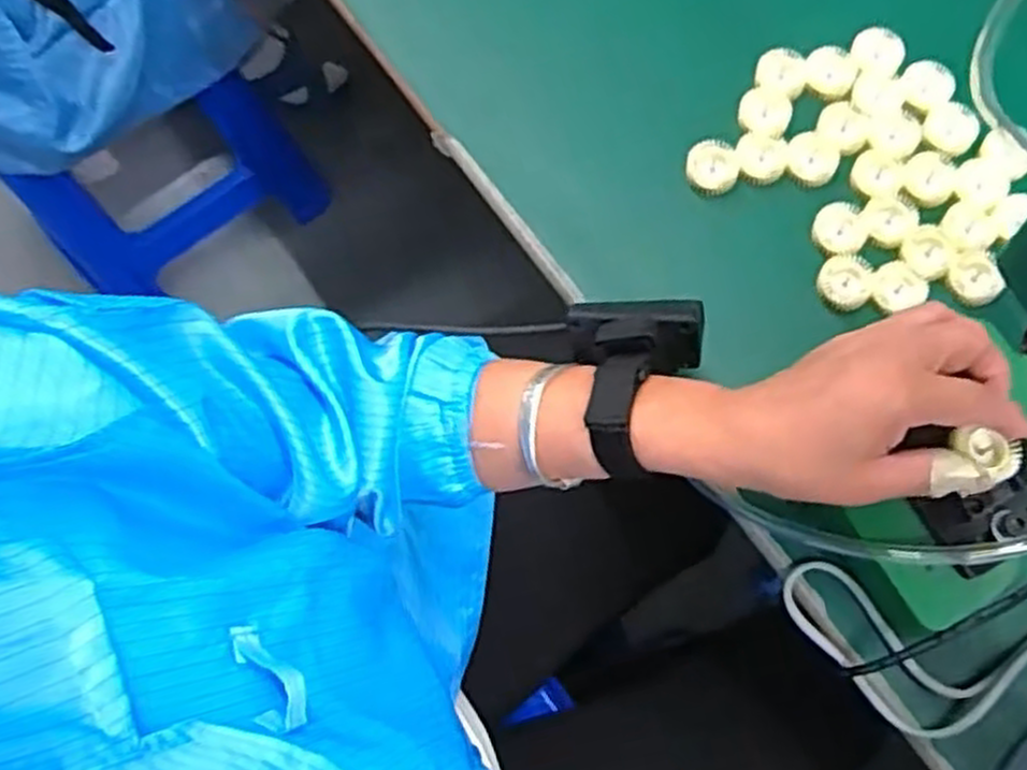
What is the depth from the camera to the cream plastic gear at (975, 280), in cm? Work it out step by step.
Opposite edges: (945, 283), (1005, 283)
Physical span across the line of sight ≈ 3.5 cm
Span in the image = 1005 - 945 = 60 px
Focal length ≈ 850 px
Depth = focal length · physical span / span in the image = 850 · 3.5 / 60 = 49.6 cm
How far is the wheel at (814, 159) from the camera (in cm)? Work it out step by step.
Opposite edges: (813, 130), (813, 188)
Physical span across the line of sight ≈ 3.5 cm
Span in the image = 188 - 130 = 58 px
Depth = focal length · physical span / span in the image = 850 · 3.5 / 58 = 51.3 cm
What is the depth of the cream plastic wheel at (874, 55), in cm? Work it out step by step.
Opposite edges: (849, 51), (905, 51)
Physical span across the line of sight ≈ 3.5 cm
Span in the image = 905 - 849 = 56 px
Depth = focal length · physical span / span in the image = 850 · 3.5 / 56 = 53.1 cm
